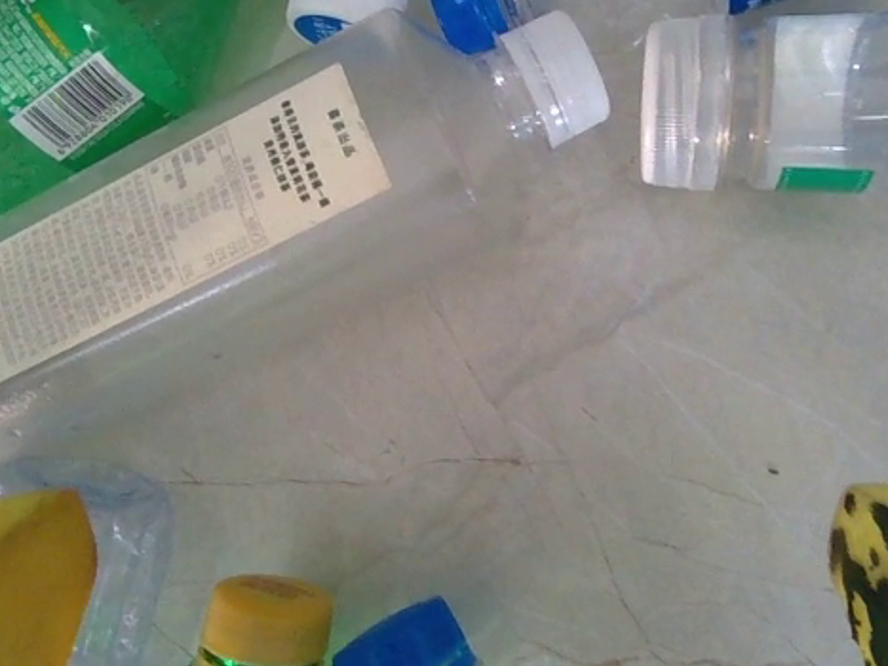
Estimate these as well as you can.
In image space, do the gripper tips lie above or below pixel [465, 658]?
above
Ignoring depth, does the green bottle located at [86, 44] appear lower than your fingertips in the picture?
no
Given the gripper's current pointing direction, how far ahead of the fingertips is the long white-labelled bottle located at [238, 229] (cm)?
8.5
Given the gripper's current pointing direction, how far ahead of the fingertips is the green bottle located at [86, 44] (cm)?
12.9
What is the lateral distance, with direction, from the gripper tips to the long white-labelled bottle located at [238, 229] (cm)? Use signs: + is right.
-4.9
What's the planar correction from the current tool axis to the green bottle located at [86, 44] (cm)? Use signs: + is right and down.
(-9.6, -3.4)
